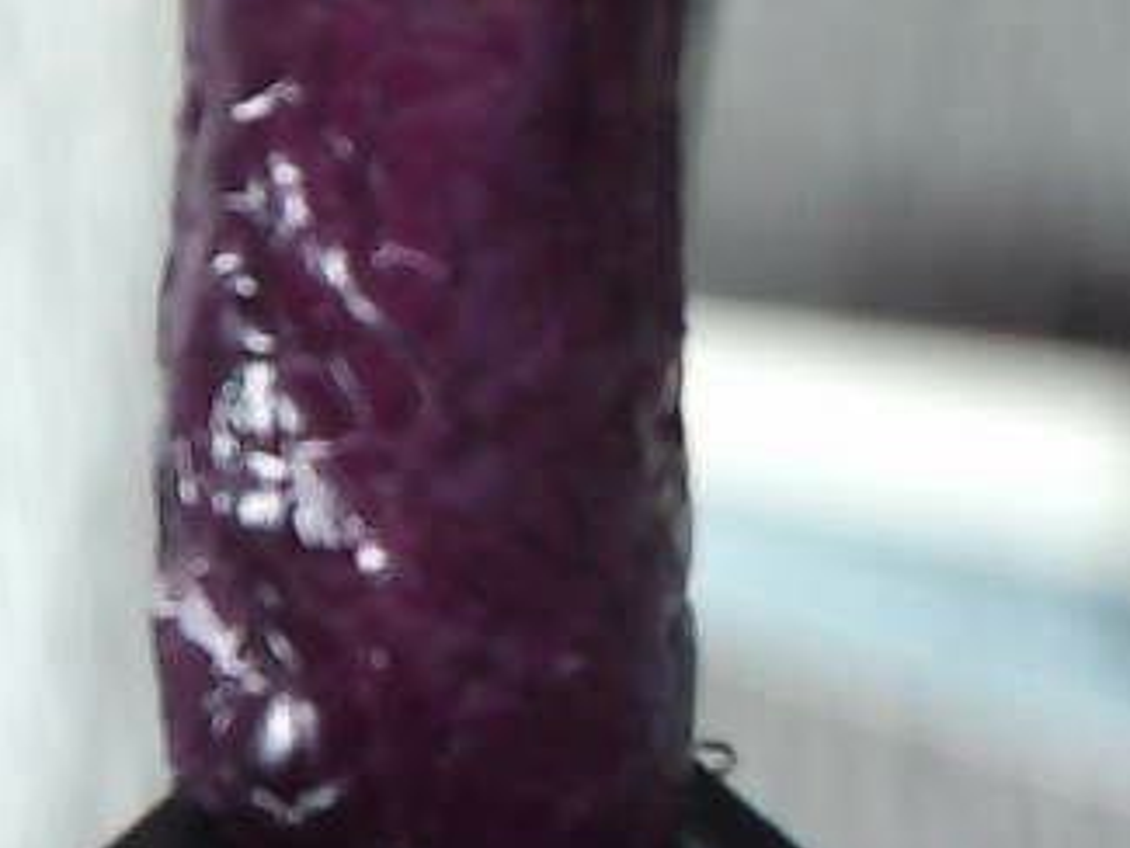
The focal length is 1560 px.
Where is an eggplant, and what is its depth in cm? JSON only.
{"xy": [432, 432], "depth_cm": 9.6}
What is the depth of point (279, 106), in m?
0.096
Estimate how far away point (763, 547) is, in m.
0.280
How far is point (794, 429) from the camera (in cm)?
27.6
